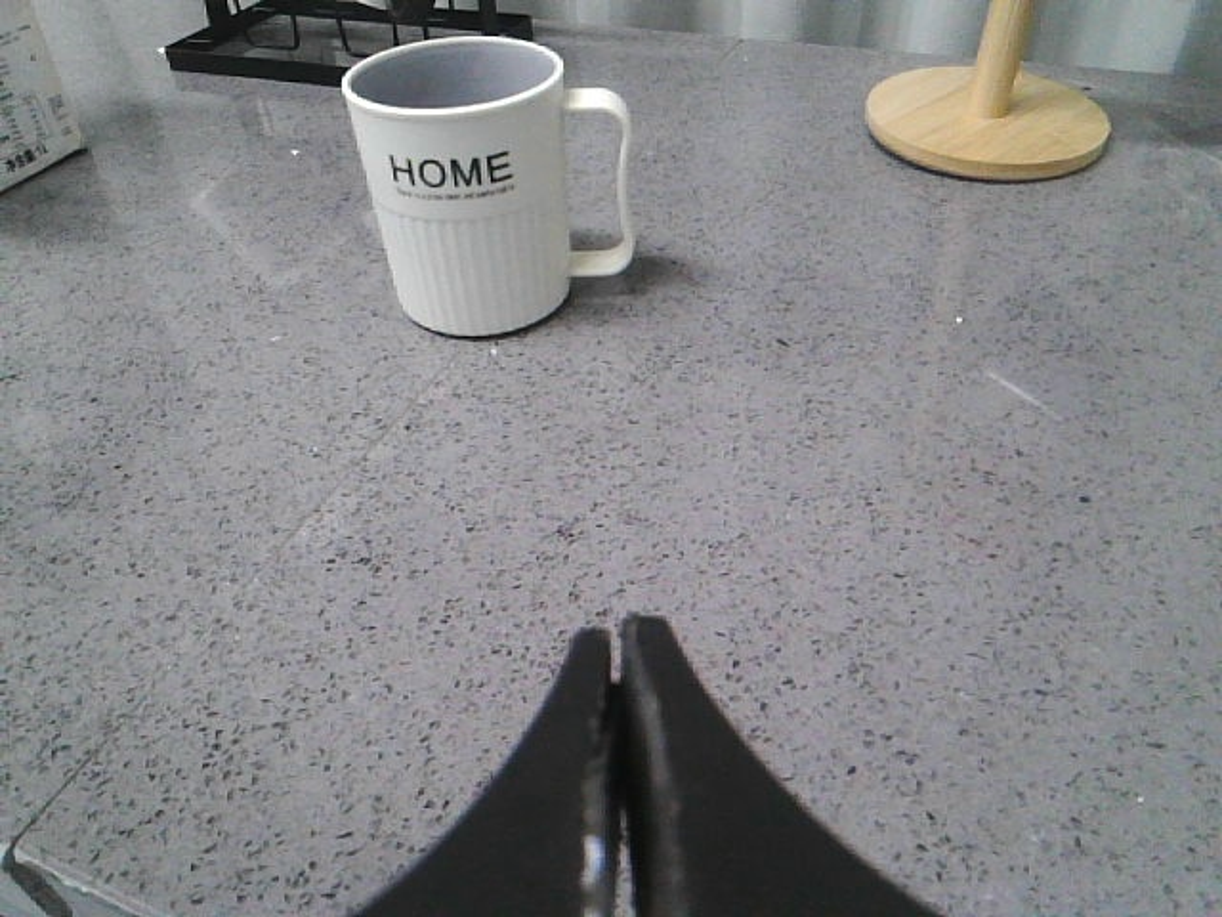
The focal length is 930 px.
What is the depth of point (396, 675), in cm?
25.5
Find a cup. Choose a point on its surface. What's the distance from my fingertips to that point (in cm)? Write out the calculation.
Where the fingertips would meet: at (624, 692), depth ≈ 11.7 cm
Cup: at (455, 115), depth ≈ 31.4 cm
Forward = object depth - fingertip depth = 31.4 - 11.7 = 19.7 cm
Right of the fingertips ≈ -5.5 cm
Down from the fingertips ≈ -14.0 cm
Total distance = √(forward² + right² + down²) = √(19.7² + (-5.5)² + (-14.0)²) = 24.8 cm
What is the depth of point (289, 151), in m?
0.545
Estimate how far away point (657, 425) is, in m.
0.335
